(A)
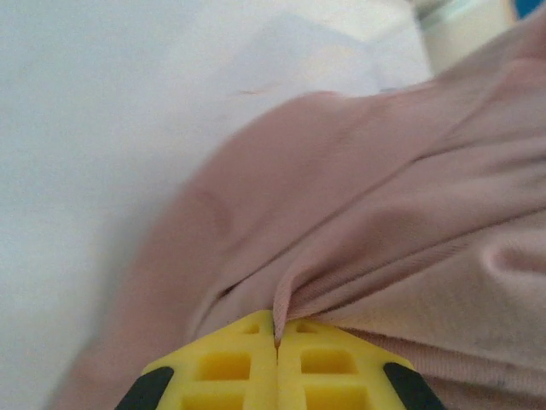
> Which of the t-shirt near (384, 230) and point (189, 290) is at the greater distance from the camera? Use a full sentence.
Measured from the camera, the farther of the t-shirt near (384, 230) and point (189, 290) is point (189, 290).
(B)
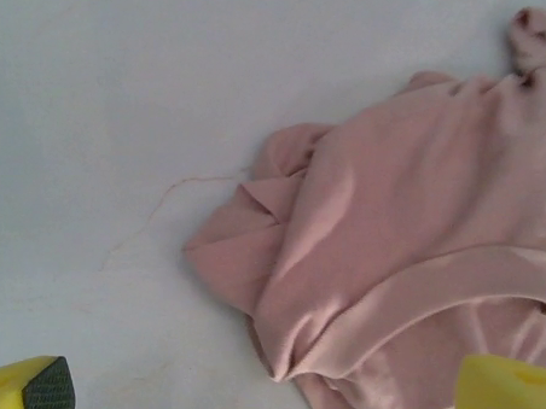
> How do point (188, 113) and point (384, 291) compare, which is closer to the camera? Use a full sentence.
Between point (188, 113) and point (384, 291), the one more in the foreground is point (384, 291).
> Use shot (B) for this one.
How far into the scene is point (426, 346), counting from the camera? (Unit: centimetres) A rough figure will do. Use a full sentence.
In camera coordinates, point (426, 346) has a depth of 26 cm.
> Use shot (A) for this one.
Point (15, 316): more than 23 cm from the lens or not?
No.
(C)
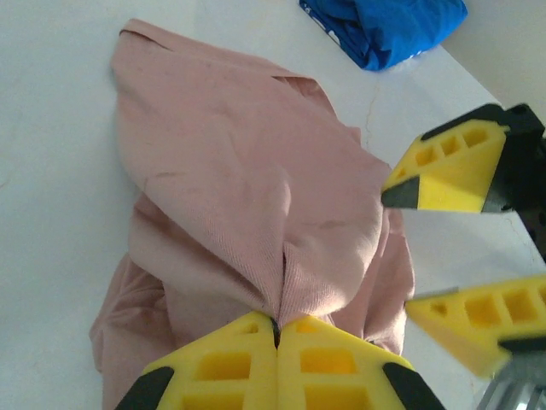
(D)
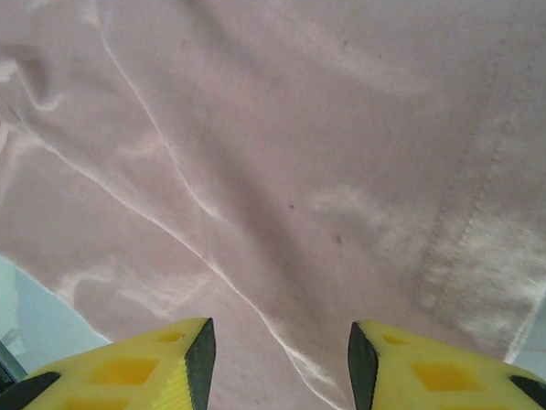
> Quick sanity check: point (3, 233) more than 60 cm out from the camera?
No.
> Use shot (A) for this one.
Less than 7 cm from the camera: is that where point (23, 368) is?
No.
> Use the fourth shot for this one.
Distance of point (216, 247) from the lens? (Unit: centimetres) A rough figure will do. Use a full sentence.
By my estimate, point (216, 247) is 16 cm from the camera.
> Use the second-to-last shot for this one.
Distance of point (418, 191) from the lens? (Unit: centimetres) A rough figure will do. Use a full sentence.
The camera depth at point (418, 191) is 18 cm.
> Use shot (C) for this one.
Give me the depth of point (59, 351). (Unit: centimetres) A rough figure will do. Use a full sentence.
The distance from the camera to point (59, 351) is 24 cm.
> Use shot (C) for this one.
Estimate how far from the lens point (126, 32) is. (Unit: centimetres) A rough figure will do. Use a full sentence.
The distance from the camera to point (126, 32) comes out to 37 cm.
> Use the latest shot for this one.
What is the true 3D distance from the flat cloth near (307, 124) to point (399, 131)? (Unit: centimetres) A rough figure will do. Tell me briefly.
Straight-line distance, the flat cloth near (307, 124) to point (399, 131): 3 cm.
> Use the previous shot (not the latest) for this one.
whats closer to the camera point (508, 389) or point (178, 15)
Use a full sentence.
Between point (508, 389) and point (178, 15), the lens is nearest to point (508, 389).
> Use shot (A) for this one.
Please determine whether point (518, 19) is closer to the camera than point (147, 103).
No.
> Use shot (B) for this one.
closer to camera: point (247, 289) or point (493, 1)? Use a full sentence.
When point (247, 289) and point (493, 1) are compared by distance to the camera, the closer is point (247, 289).
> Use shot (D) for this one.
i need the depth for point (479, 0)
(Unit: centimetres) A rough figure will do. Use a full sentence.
Seen from the camera, point (479, 0) lies at a depth of 9 cm.
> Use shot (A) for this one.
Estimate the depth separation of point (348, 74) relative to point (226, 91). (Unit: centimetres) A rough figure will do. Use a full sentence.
Point (348, 74) is more remote from the camera than point (226, 91) by 13 cm.
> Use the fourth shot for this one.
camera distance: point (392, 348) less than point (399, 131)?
Yes.
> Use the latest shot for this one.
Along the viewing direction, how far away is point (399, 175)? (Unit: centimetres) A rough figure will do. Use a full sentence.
Measured from the camera, point (399, 175) is 11 cm away.
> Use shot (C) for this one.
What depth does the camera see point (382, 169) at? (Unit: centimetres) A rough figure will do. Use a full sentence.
Relative to the camera, point (382, 169) sits at a depth of 38 cm.
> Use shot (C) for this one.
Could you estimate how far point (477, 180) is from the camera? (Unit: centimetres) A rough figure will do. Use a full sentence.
The distance from the camera to point (477, 180) is 17 cm.
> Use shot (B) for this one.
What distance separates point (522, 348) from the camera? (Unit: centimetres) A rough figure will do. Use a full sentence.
The photo places point (522, 348) at a depth of 27 cm.
